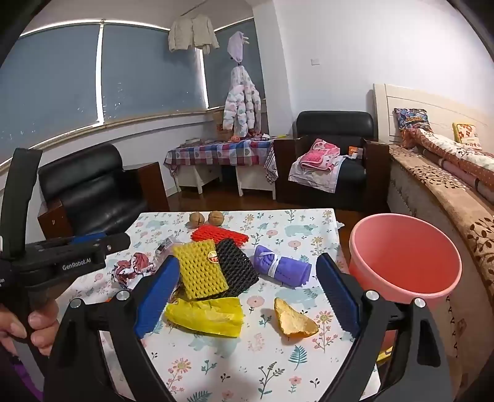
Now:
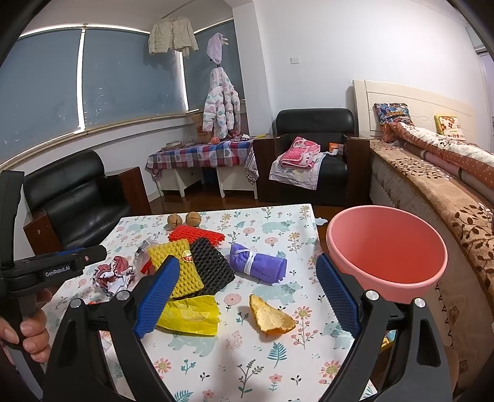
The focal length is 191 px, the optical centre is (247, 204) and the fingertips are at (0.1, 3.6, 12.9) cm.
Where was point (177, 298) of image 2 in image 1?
[201, 299]
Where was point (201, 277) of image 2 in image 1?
[226, 278]
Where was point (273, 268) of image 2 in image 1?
[297, 272]
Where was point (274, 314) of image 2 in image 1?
[296, 318]
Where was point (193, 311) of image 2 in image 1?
[216, 312]
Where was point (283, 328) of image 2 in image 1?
[307, 332]
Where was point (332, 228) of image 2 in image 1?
[355, 235]
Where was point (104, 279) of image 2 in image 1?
[123, 275]
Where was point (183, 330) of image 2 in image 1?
[205, 330]
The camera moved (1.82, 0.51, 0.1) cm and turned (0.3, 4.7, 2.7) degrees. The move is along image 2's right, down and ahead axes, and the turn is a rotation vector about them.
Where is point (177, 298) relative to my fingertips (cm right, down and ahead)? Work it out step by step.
Same point in image 1: (201, 299)
Lens distortion: too large to triangulate
Depth ≈ 21.5 cm
Right of the camera ≈ -9.1 cm
Down from the camera ≈ 12.3 cm
Offset = (right, down, depth) − fingertips = (-9.1, 12.3, 21.5) − (0.1, 3.6, 12.9) = (-9.2, 8.7, 8.6) cm
If I closed now, would that point be between the fingertips? no
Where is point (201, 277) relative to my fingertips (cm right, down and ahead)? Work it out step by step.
Same point in image 1: (226, 278)
Lens distortion: too large to triangulate
Depth ≈ 24.1 cm
Right of the camera ≈ -6.3 cm
Down from the camera ≈ 10.0 cm
Offset = (right, down, depth) − fingertips = (-6.3, 10.0, 24.1) − (0.1, 3.6, 12.9) = (-6.4, 6.4, 11.2) cm
If I closed now, would that point be between the fingertips? no
